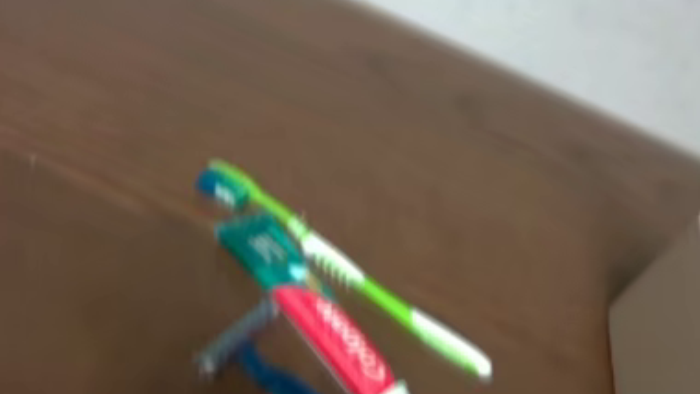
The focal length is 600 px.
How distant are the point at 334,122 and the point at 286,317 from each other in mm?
174

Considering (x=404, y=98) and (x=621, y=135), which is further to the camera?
(x=621, y=135)

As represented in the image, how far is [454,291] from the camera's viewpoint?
0.34 m

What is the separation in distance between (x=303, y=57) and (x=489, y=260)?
8.59 inches

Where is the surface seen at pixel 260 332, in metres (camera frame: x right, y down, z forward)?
(-0.040, 0.063, 0.281)

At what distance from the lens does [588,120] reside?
0.57m

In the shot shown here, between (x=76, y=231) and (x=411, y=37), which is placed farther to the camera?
(x=411, y=37)

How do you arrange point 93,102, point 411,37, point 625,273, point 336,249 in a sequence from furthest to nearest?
1. point 411,37
2. point 625,273
3. point 93,102
4. point 336,249

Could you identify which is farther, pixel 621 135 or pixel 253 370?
pixel 621 135

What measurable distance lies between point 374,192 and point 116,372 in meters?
0.19

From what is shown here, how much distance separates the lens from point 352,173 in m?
0.39

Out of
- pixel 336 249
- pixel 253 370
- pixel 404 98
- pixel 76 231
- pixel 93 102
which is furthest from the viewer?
pixel 404 98

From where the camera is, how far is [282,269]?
11.53 inches

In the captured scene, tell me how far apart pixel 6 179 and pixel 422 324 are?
211 millimetres

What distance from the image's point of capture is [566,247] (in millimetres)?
406

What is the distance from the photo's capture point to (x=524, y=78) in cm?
58.7

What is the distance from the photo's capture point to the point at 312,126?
0.41 metres

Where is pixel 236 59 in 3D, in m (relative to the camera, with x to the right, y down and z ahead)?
(-0.078, -0.097, 0.442)

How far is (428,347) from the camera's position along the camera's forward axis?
30.3cm

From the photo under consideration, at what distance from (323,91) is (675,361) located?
29.6 centimetres

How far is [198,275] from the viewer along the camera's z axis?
0.29 metres

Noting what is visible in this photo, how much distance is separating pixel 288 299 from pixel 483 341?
111 millimetres

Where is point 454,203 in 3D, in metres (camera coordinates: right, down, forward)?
(0.071, 0.004, 0.400)
